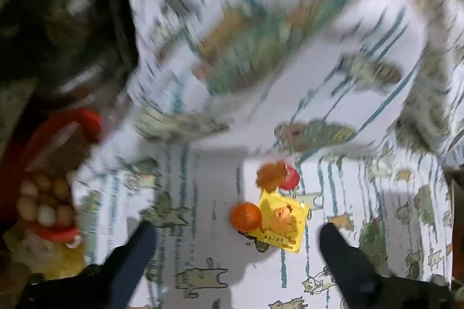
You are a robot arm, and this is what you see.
[request] Let me check the distance from the brownish-orange scrap at (270, 175) to the orange cap at (246, 215).
[reply] approximately 55 mm
[request] The orange cap at (246, 215): how wide?
[reply] approximately 34 mm
[request] Judging from the image, how far is the red cap at (290, 177) from the yellow square wrapper at (283, 223)?
[reply] approximately 53 mm
